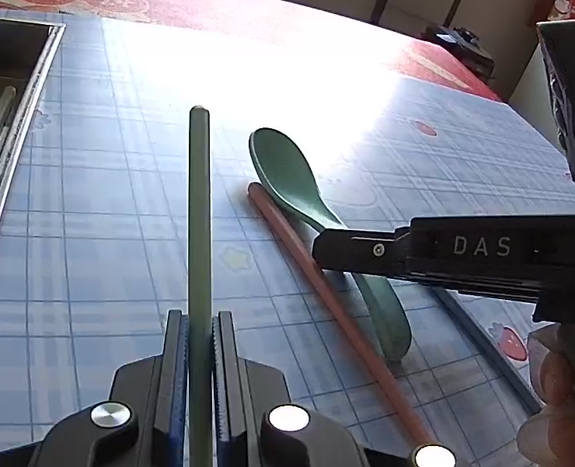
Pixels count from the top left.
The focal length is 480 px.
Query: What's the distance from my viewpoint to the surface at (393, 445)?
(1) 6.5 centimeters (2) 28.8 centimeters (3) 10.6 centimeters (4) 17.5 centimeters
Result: (4) 17.5 centimeters
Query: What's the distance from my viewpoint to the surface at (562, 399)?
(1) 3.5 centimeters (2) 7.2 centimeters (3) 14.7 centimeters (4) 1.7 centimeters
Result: (3) 14.7 centimeters
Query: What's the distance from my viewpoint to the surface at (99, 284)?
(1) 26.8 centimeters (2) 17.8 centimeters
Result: (2) 17.8 centimeters
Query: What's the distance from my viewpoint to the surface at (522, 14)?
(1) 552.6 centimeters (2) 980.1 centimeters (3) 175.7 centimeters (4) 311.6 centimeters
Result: (3) 175.7 centimeters
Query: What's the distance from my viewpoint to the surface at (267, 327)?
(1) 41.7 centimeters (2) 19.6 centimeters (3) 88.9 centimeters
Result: (2) 19.6 centimeters
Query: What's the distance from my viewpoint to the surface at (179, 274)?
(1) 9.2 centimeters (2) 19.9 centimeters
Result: (2) 19.9 centimeters
